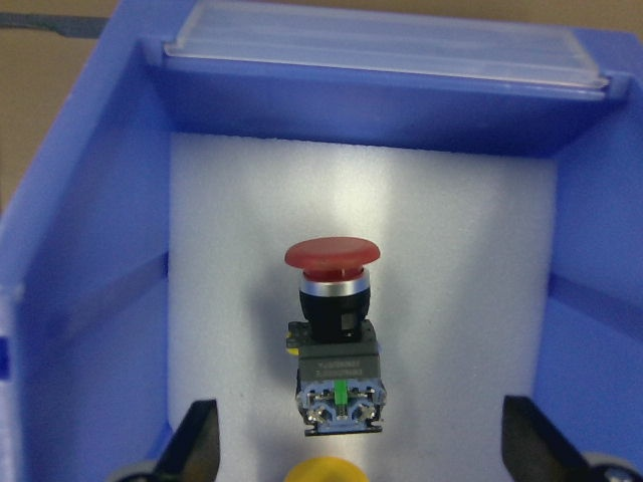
The surface at (270, 202) appears at a camera distance of 8 inches.
The surface at (254, 116) appears at a camera distance of 7 inches.
The surface at (610, 424) appears at a camera distance of 7 inches.
The surface at (490, 360) appears at a camera distance of 9 inches.
